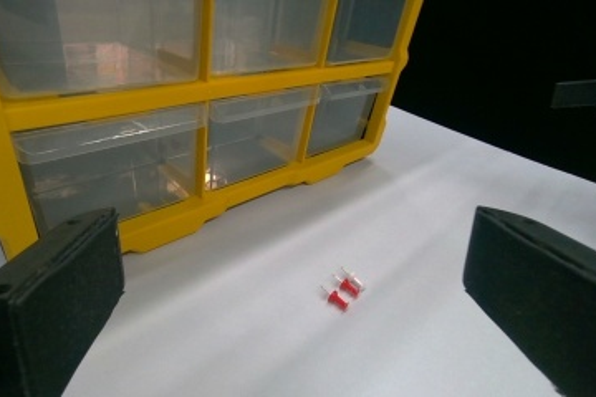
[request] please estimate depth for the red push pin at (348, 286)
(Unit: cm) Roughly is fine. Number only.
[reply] 26
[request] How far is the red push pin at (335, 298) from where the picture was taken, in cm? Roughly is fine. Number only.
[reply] 25
